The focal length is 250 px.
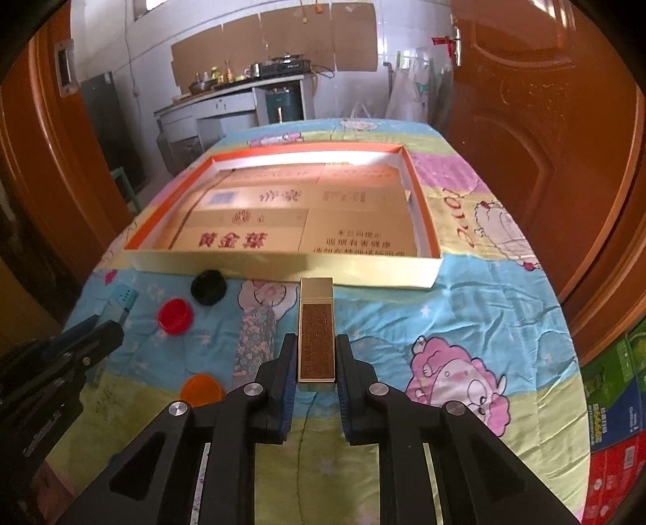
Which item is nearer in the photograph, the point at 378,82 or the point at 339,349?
the point at 339,349

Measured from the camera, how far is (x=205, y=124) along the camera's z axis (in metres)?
1.53

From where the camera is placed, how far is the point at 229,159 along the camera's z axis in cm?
34.9

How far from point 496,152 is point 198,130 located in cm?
187.8

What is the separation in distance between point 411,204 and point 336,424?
219 millimetres

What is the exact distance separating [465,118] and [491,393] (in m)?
0.95

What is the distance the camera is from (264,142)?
454 mm

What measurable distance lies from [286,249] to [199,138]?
74.74 inches

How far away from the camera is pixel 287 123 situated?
56.0 centimetres

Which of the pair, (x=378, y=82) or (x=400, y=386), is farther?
(x=378, y=82)

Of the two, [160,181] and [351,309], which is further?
[160,181]

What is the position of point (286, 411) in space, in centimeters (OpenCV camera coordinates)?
(-1.1, 4.5, 7.4)

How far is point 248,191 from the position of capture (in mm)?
285

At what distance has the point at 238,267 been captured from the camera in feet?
0.63

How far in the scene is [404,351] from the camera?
0.15 meters

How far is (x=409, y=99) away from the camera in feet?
3.42

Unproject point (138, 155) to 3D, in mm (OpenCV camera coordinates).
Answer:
(-1977, -1329, 1967)

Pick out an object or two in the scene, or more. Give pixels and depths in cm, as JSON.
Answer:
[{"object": "kitchen counter", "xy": [242, 97], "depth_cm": 129.2}, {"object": "black cap", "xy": [209, 286], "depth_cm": 18.9}, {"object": "orange cap", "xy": [201, 389], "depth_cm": 13.4}, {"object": "floral patterned stick", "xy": [252, 341], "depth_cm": 14.4}, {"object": "red cap", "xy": [175, 316], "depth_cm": 17.6}, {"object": "box", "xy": [283, 265], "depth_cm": 18.1}]
